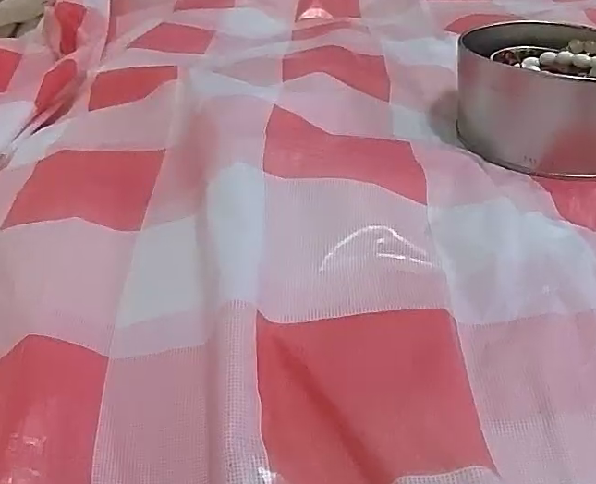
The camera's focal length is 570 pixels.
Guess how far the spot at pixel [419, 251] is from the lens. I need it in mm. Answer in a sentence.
In camera coordinates, the spot at pixel [419, 251] has a depth of 167 mm.
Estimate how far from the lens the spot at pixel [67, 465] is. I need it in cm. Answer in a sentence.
Relative to the camera, the spot at pixel [67, 465] sits at a depth of 12.0 cm.
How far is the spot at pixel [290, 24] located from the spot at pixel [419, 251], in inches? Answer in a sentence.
Measured point to point, the spot at pixel [290, 24] and the spot at pixel [419, 251] are 13.0 in apart.
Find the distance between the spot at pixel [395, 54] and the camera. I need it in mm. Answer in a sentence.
The distance from the camera to the spot at pixel [395, 54] is 322 mm.
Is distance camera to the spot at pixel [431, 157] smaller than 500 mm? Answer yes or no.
Yes.
